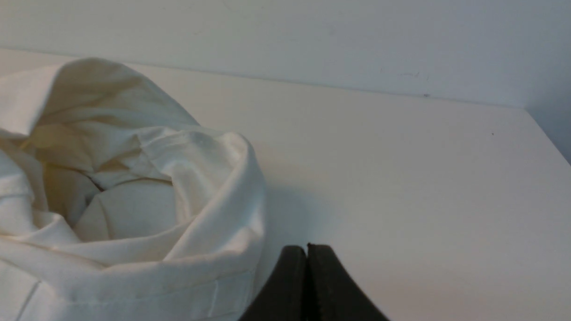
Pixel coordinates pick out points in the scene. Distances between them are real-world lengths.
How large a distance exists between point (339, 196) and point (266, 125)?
128 millimetres

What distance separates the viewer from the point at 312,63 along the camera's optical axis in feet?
1.843

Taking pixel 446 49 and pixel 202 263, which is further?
pixel 446 49

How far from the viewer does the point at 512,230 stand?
1.265 feet

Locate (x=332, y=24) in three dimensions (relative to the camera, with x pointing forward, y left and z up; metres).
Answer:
(0.528, -0.059, 0.168)

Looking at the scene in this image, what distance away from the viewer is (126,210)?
324mm

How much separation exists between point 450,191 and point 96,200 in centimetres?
32.1

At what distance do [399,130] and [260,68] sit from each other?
0.662 feet

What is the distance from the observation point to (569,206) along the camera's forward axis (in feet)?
1.416

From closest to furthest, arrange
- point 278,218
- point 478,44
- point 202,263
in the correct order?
point 202,263
point 278,218
point 478,44

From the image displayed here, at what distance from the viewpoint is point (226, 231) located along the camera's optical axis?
277 millimetres

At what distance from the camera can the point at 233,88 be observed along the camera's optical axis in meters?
0.528

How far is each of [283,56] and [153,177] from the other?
291 millimetres

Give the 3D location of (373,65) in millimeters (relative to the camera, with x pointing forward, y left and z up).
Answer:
(556, -115, 124)

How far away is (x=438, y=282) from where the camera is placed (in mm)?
109

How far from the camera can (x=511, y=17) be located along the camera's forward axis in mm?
507

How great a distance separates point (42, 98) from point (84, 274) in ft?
0.408

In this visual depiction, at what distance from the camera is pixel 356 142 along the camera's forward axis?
46.8cm

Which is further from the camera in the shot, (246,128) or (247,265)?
(246,128)

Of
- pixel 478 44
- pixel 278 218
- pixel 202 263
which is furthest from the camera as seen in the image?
pixel 478 44

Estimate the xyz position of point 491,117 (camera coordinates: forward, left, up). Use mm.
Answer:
(573, -277, 57)

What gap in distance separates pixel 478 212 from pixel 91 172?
339mm

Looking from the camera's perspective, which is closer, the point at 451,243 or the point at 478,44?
the point at 451,243
